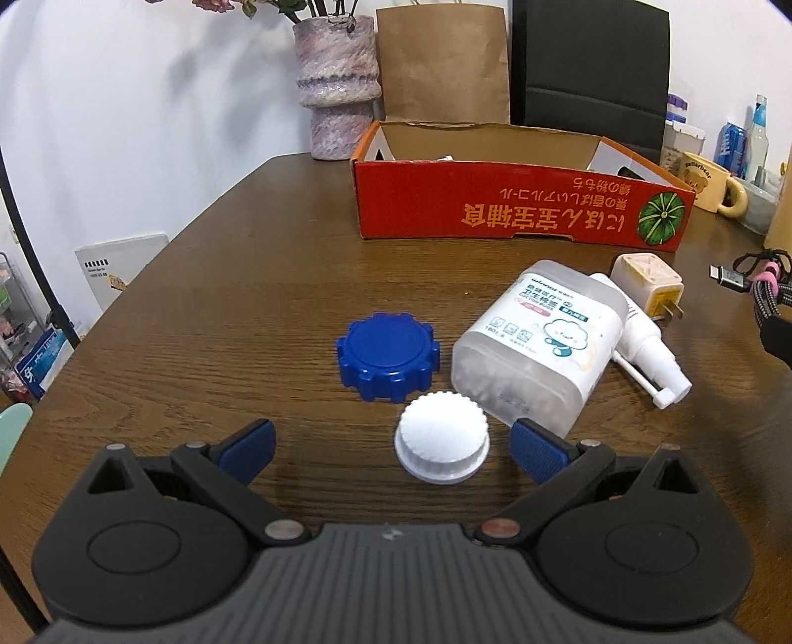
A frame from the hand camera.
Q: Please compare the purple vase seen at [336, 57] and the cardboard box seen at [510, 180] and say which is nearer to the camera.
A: cardboard box
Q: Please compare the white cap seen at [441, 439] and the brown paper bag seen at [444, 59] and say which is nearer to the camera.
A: white cap
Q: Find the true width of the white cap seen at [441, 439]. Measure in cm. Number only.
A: 4
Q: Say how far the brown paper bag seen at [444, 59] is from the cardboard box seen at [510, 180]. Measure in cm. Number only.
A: 36
